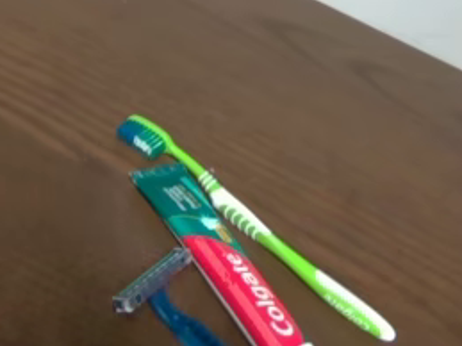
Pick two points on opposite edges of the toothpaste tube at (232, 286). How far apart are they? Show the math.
Physical size ~ 2.1 cm
Endpoints: (218, 297), (256, 270)
Size in pixels = sqrt((256 - 218)**2 + (297 - 270)**2) = 47 px
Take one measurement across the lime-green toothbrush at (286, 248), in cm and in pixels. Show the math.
Physical size ~ 18.8 cm
Endpoints: (125, 120), (395, 336)
Size in pixels = sqrt((395 - 125)**2 + (336 - 120)**2) = 346 px
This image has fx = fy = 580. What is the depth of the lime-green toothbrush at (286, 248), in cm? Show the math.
Distance from the camera = focal length * physical size / size in pixels = 580 * 18.8 / 346 = 31.5 cm
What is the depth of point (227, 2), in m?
0.520
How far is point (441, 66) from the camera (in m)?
0.587
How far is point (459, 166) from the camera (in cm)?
45.4
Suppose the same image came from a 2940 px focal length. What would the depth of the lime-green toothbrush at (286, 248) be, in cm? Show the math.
Distance from the camera = focal length * physical size / size in pixels = 2940 * 18.8 / 346 = 159.7 cm
